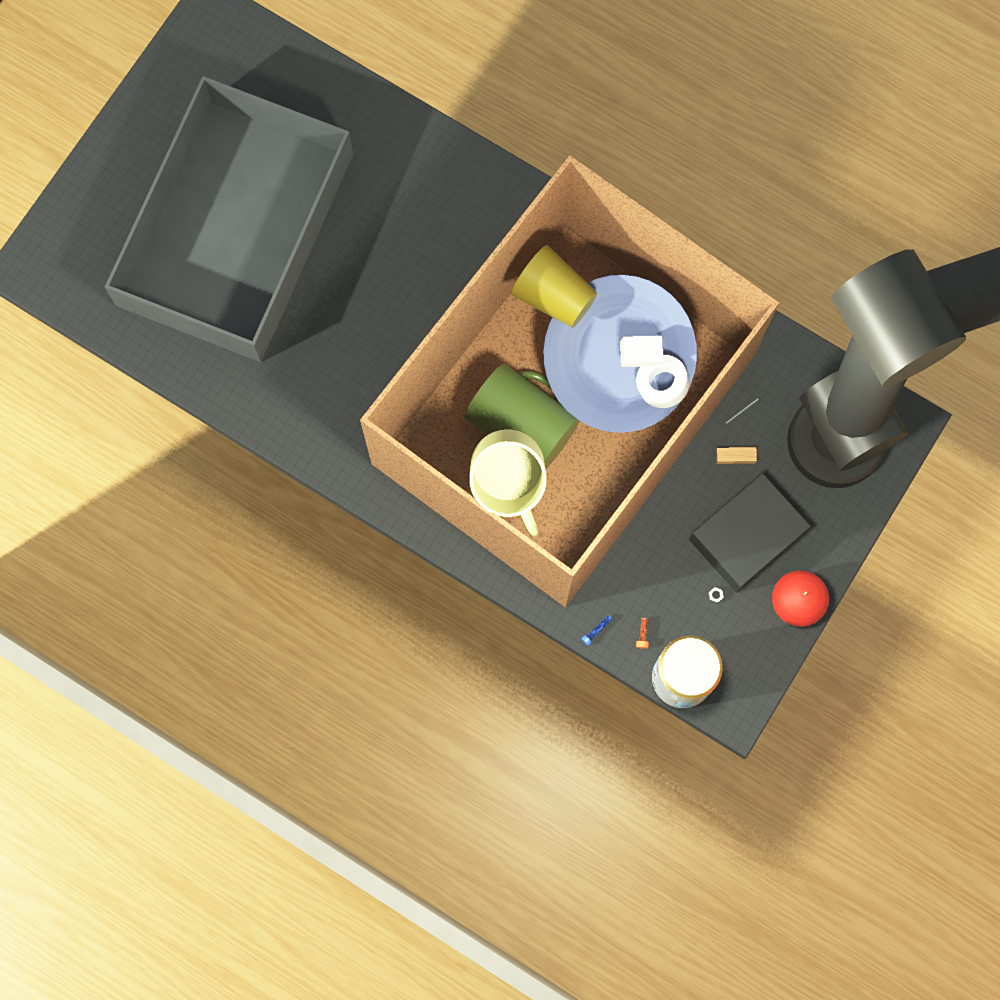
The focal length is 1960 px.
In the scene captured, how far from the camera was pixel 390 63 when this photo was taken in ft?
10.62

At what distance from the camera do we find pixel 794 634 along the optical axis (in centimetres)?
239.5

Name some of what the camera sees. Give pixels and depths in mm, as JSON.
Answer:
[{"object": "bolt", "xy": [596, 631], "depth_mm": 2386}, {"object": "can", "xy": [687, 671], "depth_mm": 2274}]

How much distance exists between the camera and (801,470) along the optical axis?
7.954ft

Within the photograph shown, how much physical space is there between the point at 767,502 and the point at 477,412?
36.9cm

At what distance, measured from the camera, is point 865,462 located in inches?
94.68

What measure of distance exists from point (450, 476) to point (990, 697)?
3.482 ft

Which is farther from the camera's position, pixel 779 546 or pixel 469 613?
pixel 469 613

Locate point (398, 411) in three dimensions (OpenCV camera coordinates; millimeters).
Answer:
(-122, -106, 2347)

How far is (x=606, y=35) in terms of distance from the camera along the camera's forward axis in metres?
3.25

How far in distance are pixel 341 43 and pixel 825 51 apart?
0.80 metres

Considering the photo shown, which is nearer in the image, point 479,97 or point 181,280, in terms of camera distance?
point 181,280

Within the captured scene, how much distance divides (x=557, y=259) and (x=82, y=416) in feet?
3.54

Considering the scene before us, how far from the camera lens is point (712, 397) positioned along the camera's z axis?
2.29 meters

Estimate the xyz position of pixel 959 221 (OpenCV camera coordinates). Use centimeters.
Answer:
(74.7, -45.3, 318.4)

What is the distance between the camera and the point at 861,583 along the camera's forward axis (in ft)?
10.03

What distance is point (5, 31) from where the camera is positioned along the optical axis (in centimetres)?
324.7

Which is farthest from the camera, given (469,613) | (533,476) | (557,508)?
(469,613)
